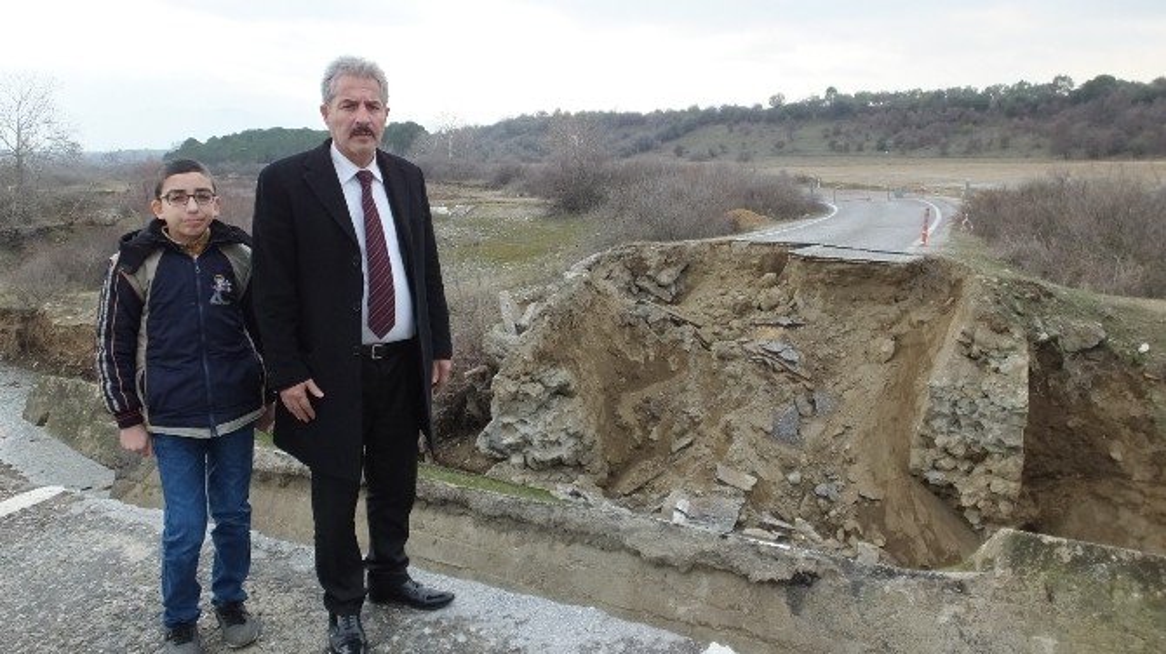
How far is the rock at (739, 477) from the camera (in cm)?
793.8
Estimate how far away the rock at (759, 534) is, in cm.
719.3
